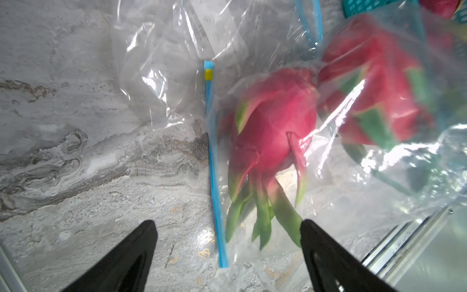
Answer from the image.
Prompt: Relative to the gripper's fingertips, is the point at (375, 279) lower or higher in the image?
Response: The point at (375, 279) is lower in the image.

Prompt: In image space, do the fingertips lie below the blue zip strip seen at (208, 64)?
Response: Yep.

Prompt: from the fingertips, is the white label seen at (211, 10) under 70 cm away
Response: Yep

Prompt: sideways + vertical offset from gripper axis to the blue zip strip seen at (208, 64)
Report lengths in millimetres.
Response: Shift 31 mm left and 71 mm up.

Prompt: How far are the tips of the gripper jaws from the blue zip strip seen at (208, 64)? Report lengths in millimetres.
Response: 206 mm away.

